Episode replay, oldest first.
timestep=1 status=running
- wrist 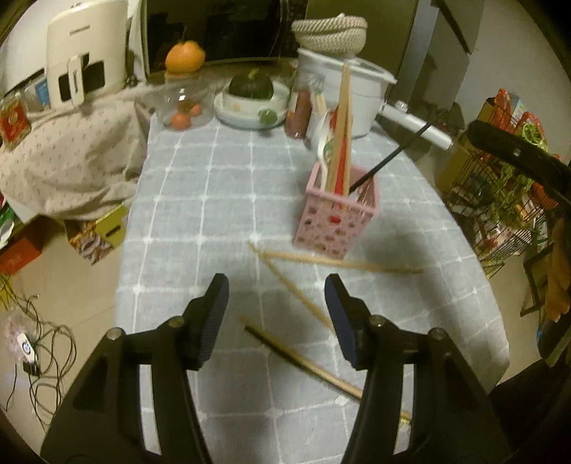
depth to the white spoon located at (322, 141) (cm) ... 22.6
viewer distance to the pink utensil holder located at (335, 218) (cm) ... 21.7
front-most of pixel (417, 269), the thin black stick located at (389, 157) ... thin black stick located at (389, 157)
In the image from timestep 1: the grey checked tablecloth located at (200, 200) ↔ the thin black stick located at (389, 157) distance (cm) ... 25.4
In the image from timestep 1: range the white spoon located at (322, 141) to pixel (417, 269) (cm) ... 22.8
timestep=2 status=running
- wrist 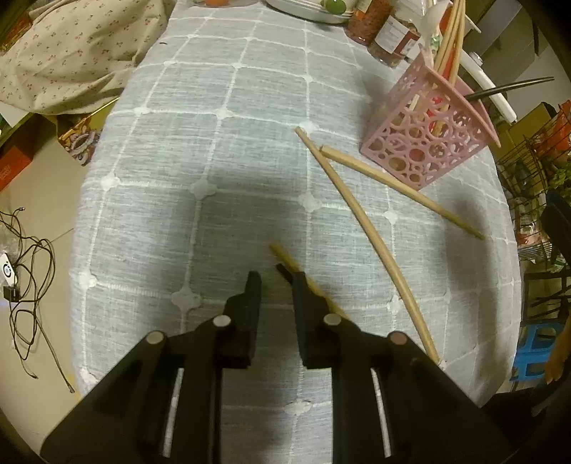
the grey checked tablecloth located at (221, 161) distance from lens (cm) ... 14.2
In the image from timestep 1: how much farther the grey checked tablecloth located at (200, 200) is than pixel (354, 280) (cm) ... 4.5
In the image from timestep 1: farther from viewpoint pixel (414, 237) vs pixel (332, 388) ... pixel (414, 237)
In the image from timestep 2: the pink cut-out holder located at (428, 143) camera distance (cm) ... 12.3
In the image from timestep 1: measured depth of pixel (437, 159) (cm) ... 97.8
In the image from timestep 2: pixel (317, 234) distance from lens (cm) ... 14.0
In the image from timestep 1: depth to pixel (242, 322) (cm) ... 20.9
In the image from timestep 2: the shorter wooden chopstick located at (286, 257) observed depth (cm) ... 13.1
